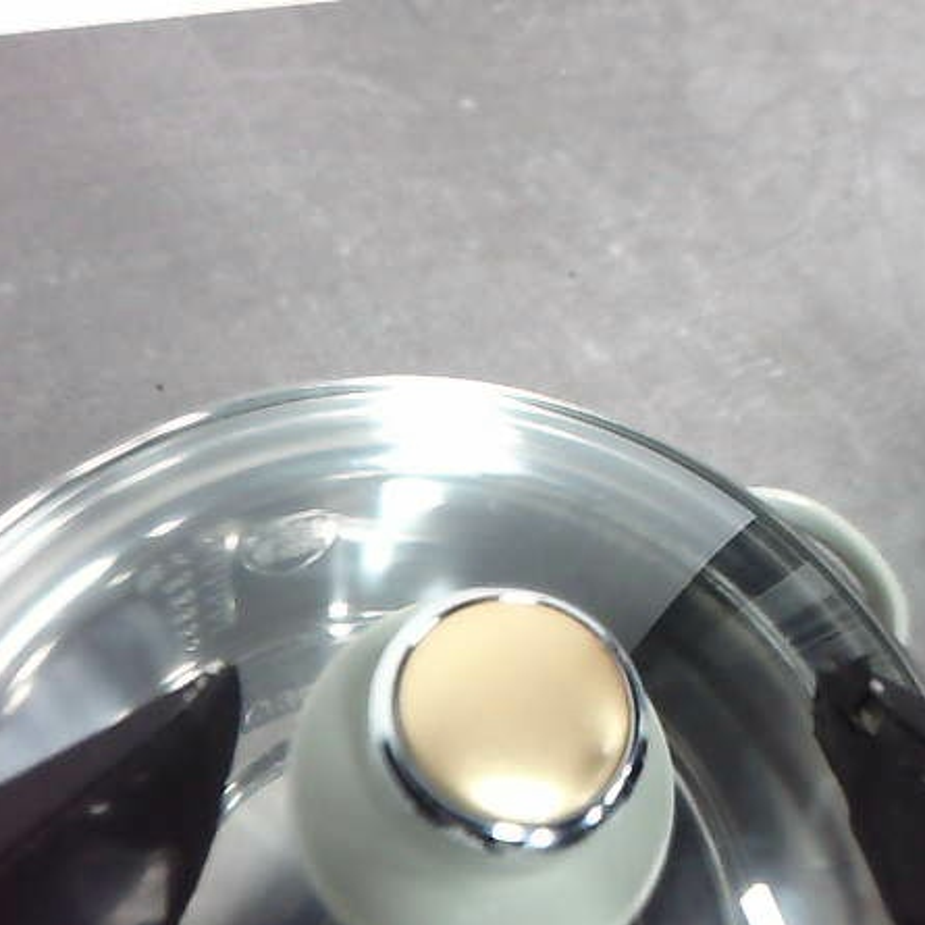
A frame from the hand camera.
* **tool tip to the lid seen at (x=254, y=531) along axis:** 110 millimetres
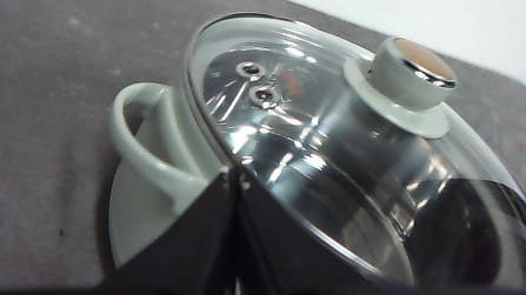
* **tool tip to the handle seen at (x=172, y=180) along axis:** 92 millimetres
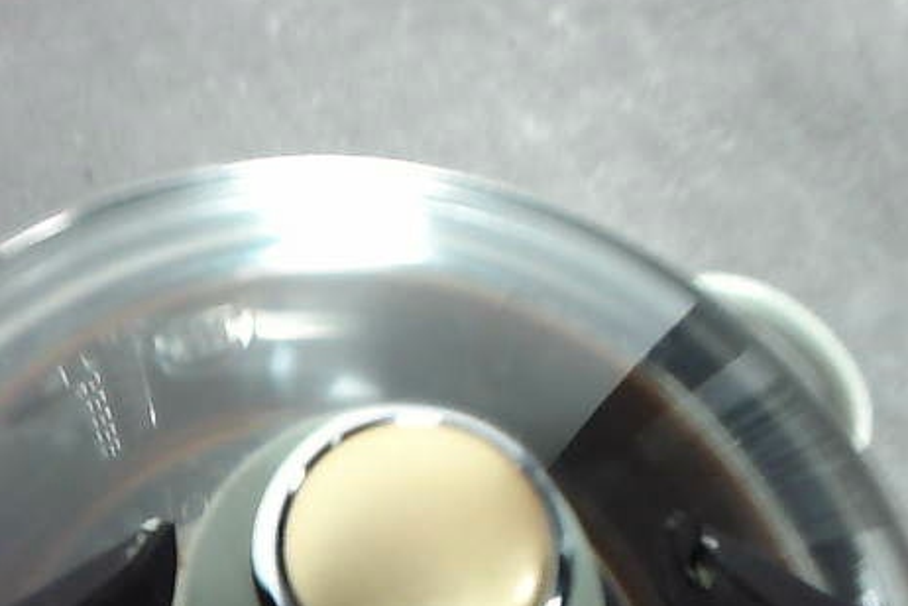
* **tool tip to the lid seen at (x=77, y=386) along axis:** 80 millimetres
